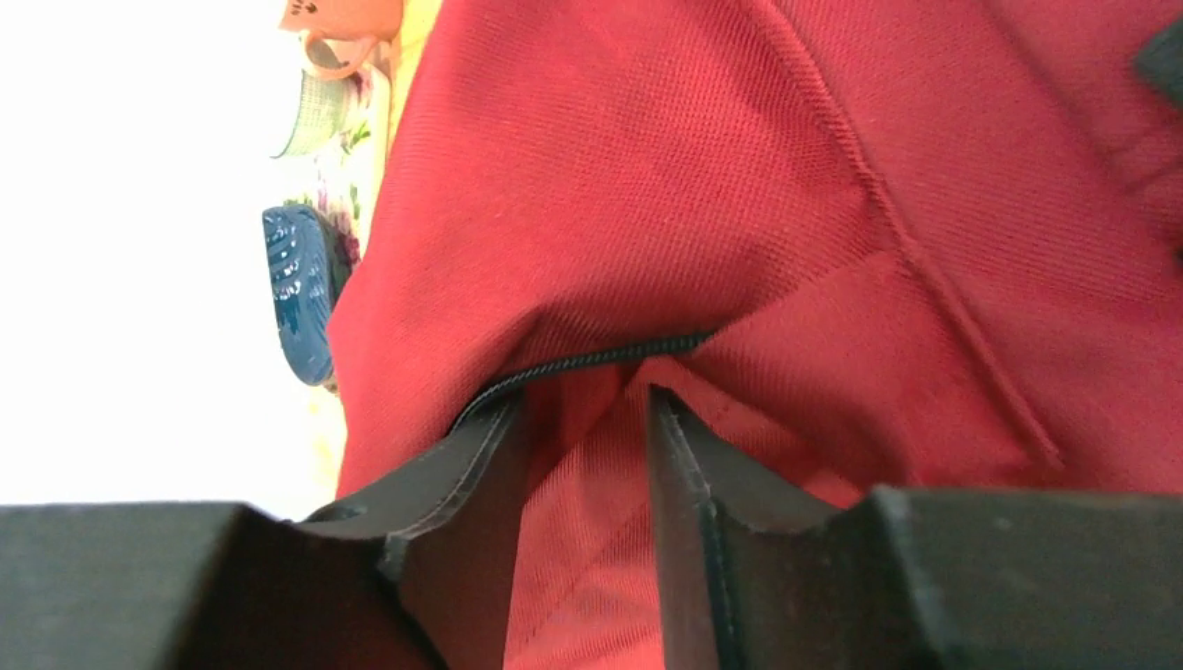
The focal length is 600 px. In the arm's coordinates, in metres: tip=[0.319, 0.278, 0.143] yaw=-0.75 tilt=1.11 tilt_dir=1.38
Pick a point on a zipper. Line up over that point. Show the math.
Zipper: pixel (586, 363)
Spot straight below the gripper: (561, 403)
Offset right in the image ~ 0.024 m
Offset up in the image ~ 0.011 m
Image right, in the arm's axes = (cos(yaw), sin(yaw)) = (cos(-0.75), sin(-0.75)) = (0.732, -0.682)
Image up, in the arm's axes = (-sin(yaw), cos(yaw)) = (0.682, 0.732)
Move = offset right * image right + offset up * image up = 0.024 * (0.732, -0.682) + 0.011 * (0.682, 0.732) = (0.025, -0.008) m
Target = tip + move = (0.319, 0.278) + (0.025, -0.008) = (0.344, 0.270) m
Distance to move = sqrt(0.025**2 + (-0.008)**2) = 0.026 m
Lined up before moving (within 0.02 m)? 0.026 >= 0.02, so no
